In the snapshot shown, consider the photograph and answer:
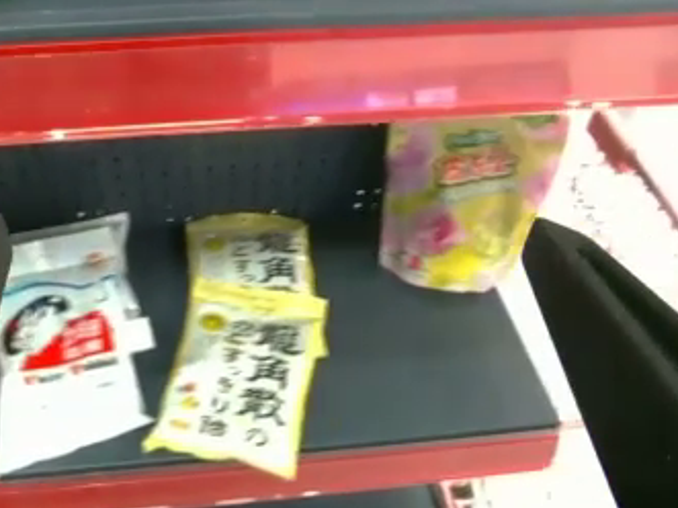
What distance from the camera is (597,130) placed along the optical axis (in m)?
0.647

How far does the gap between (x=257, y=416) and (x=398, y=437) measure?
134 millimetres

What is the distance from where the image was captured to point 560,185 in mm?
738

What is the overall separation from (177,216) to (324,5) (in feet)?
1.631

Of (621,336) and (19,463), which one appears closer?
(621,336)

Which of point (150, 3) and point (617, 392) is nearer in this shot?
point (617, 392)

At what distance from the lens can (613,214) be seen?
663 mm

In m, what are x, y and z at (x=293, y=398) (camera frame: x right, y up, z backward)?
(-0.042, -0.131, -0.609)

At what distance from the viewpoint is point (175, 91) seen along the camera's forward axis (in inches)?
10.85

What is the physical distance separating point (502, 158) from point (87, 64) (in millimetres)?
499

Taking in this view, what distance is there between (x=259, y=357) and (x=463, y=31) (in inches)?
15.89

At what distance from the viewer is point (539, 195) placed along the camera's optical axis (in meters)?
0.715

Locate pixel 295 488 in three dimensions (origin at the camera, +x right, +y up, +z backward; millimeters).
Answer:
(-40, -214, -613)

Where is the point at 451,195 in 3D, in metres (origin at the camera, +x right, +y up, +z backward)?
(0.106, 0.056, -0.696)

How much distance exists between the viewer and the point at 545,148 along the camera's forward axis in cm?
69.2

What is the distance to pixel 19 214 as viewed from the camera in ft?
2.272

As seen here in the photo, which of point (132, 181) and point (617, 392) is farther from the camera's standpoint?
point (132, 181)

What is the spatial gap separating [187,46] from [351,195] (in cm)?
51.8

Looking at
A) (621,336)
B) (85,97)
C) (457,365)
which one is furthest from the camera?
(457,365)

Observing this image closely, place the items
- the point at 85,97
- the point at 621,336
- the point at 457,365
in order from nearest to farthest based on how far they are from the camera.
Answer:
the point at 621,336, the point at 85,97, the point at 457,365

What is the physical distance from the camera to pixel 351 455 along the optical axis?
61.7 cm

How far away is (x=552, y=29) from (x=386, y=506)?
2.662 ft

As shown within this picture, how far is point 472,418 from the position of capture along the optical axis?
657mm
